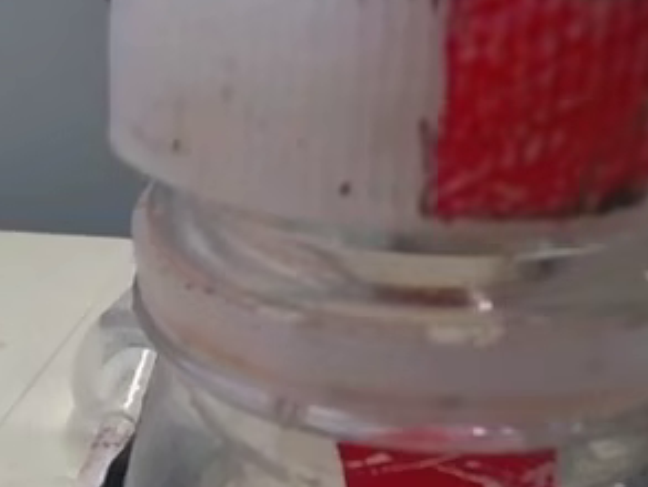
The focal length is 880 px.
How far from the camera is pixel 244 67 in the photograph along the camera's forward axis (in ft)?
0.236

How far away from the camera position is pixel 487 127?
0.178 feet

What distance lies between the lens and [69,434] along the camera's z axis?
1.363 ft

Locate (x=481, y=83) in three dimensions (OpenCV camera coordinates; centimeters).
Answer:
(0.9, -0.9, 5.2)

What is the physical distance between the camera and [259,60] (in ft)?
0.233

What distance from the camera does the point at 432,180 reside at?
63mm

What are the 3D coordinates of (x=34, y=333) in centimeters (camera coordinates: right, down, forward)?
(-17.2, 5.3, 51.0)

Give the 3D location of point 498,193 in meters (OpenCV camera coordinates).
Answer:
(0.011, -0.003, 0.058)

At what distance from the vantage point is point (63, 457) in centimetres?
39.9

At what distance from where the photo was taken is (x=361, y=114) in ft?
0.227

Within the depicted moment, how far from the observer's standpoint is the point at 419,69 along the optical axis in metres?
0.061

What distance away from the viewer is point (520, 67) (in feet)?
0.171
